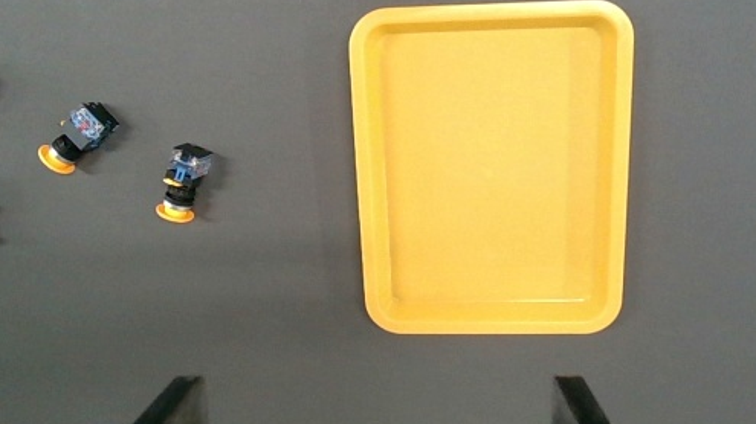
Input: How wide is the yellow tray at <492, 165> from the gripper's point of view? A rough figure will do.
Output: 27 centimeters.
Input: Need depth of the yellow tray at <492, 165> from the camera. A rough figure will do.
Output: 61 centimeters.
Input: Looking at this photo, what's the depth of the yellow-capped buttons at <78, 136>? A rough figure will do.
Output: 62 centimeters.
